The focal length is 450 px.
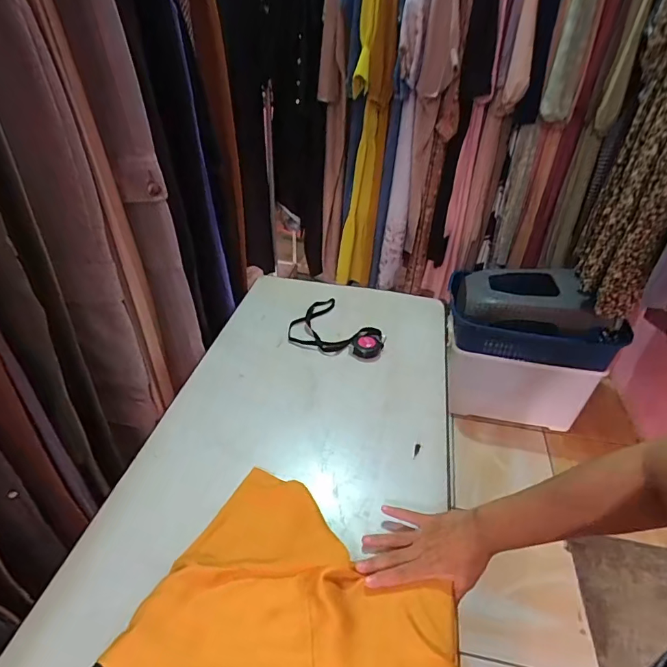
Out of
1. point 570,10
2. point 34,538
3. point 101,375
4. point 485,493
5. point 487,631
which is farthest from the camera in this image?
point 570,10

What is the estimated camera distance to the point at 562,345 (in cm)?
148.9

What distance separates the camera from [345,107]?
1.479 meters

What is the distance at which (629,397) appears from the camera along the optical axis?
1.724 m

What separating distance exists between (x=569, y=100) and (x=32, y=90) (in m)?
1.749

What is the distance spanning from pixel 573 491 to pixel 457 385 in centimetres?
121.3

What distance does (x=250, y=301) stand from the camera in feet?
3.145

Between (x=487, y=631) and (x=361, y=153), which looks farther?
(x=361, y=153)

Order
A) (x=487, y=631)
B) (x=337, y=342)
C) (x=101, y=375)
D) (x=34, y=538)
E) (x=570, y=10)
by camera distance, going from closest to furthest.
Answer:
(x=34, y=538), (x=101, y=375), (x=337, y=342), (x=487, y=631), (x=570, y=10)

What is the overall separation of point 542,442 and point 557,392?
0.218 meters

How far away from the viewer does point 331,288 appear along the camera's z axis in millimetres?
1022

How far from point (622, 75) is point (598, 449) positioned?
139.5 centimetres

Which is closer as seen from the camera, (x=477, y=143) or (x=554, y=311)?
(x=554, y=311)

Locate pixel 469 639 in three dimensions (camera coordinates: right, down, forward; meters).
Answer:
(0.346, 0.779, 1.134)

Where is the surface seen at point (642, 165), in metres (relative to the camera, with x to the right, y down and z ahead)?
(0.846, -0.461, 1.220)

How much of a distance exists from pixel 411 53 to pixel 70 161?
1053mm

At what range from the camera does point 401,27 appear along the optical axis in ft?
3.730

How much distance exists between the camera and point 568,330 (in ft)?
4.806

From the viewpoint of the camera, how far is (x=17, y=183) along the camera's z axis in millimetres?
440

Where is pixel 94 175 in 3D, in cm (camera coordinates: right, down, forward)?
(-30.2, -19.9, 56.1)

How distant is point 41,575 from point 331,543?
0.371 metres

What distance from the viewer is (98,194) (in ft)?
1.883

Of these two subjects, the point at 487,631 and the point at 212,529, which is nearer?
the point at 212,529
